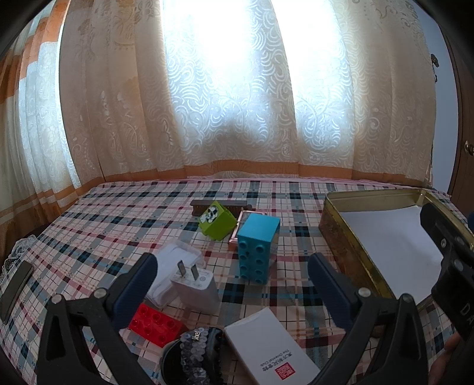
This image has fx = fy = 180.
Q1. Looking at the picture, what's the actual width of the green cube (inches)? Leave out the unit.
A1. 1.7

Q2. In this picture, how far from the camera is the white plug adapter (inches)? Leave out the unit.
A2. 5.2

